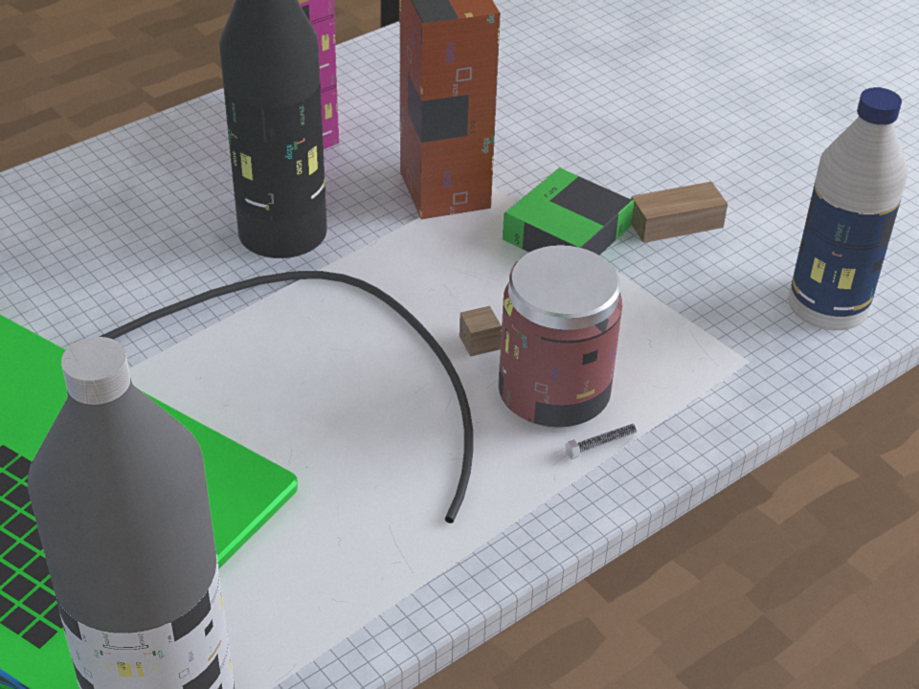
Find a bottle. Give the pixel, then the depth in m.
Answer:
(128, 534), 0.725 m

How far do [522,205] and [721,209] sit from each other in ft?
0.565

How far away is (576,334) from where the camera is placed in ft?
3.416

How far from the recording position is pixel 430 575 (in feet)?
3.292

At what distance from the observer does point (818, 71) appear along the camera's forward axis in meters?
1.479

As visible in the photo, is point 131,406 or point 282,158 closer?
point 131,406

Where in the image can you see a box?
[448,103]

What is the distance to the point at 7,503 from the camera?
1.025m

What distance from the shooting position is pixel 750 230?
4.230ft

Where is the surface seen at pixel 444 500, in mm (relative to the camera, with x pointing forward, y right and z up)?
(1053, -11, -111)

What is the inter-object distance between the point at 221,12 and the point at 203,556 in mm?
2521

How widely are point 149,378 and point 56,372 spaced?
2.73 inches

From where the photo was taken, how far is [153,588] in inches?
29.81

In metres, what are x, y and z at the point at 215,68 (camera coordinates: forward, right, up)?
(2.980, -0.489, 0.554)

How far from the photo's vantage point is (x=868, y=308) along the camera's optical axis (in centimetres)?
119.8

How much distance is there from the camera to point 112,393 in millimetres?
701

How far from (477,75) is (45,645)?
1.833ft

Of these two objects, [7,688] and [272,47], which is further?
[272,47]

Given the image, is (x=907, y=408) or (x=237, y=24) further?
(x=907, y=408)
